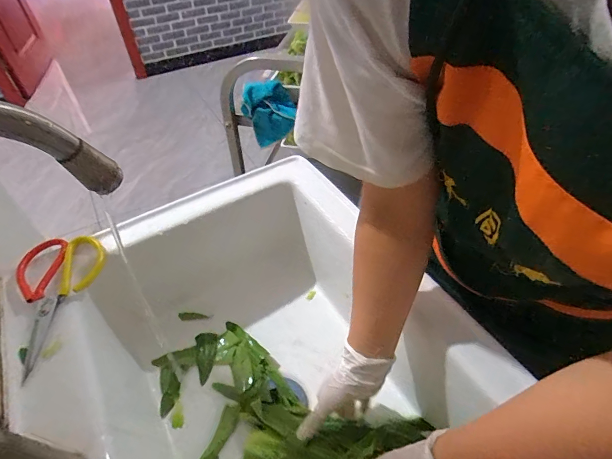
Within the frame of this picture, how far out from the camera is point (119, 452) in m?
0.370

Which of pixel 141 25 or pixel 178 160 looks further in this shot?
pixel 141 25

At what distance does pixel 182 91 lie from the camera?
2435 millimetres

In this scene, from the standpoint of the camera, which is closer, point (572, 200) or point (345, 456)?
point (572, 200)

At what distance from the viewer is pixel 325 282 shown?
61.7cm

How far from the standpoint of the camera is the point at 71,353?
0.421m

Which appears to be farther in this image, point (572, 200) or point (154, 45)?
point (154, 45)

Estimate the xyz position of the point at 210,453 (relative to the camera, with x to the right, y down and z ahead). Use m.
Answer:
(-0.129, 0.300, 0.493)

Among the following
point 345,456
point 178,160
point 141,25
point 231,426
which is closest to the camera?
point 345,456

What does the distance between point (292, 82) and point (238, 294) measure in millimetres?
510

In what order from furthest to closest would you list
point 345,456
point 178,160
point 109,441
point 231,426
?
point 178,160 → point 231,426 → point 345,456 → point 109,441

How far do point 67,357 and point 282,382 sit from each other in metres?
0.294

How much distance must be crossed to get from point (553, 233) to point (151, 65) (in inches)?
112.11

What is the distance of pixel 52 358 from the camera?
0.412 metres

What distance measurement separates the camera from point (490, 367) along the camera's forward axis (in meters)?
0.399

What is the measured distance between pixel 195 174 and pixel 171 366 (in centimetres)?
135.9

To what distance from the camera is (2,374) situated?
38.9 centimetres

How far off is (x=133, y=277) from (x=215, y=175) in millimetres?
1285

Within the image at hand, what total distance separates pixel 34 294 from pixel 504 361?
554 mm

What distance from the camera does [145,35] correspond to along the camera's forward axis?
7.886ft

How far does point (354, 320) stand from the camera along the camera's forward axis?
0.425m

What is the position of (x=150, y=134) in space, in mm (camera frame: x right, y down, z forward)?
(-911, -555, 2146)

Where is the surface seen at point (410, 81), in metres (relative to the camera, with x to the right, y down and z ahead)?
(0.066, -0.093, 0.233)
